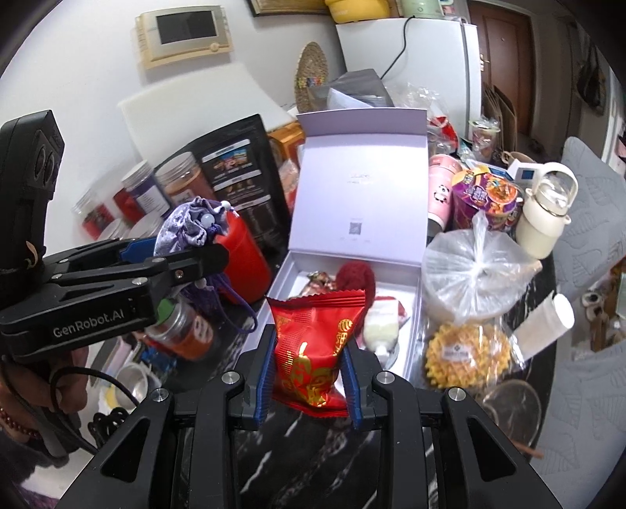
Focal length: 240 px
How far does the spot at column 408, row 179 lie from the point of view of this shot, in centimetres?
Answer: 33.6 cm.
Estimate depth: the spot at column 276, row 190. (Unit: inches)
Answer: 15.5 in.
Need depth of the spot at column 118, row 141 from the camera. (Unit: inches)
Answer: 11.8 in.
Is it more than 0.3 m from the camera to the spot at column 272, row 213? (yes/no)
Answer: Yes.
